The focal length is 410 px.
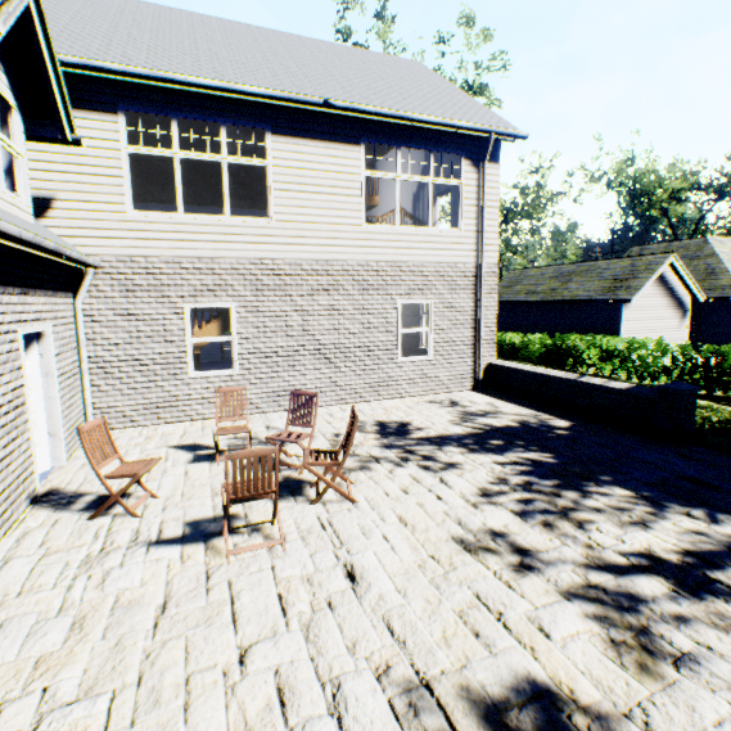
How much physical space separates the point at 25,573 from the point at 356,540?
3.21 m

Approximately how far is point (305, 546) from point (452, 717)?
2.13 metres

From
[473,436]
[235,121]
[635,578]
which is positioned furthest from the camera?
[235,121]

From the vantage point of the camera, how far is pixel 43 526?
480 centimetres

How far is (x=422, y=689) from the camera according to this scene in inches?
109

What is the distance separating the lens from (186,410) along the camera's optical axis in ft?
29.2

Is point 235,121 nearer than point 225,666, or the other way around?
point 225,666

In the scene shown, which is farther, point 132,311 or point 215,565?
point 132,311

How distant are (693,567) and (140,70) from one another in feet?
35.6

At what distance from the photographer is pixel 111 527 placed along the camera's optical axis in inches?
187

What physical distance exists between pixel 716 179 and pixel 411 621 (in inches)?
2578

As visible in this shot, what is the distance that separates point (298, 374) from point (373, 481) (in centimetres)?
444

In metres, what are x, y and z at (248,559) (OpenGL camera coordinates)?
(-1.17, -1.92, -4.14)

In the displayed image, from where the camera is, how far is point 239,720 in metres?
2.57

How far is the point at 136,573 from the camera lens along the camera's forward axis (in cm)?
394

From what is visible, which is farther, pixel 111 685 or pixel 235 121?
pixel 235 121

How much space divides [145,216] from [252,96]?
3.28 meters

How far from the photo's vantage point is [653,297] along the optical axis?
70.1ft

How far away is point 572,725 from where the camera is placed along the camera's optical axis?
2.54m

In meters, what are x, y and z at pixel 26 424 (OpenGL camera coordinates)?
(-4.39, -0.75, -5.27)

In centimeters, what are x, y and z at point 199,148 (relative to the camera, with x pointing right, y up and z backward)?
(-449, 590, -1087)

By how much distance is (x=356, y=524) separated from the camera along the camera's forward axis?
187 inches

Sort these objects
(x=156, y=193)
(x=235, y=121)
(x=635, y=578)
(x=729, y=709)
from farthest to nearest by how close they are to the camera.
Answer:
(x=156, y=193)
(x=235, y=121)
(x=635, y=578)
(x=729, y=709)
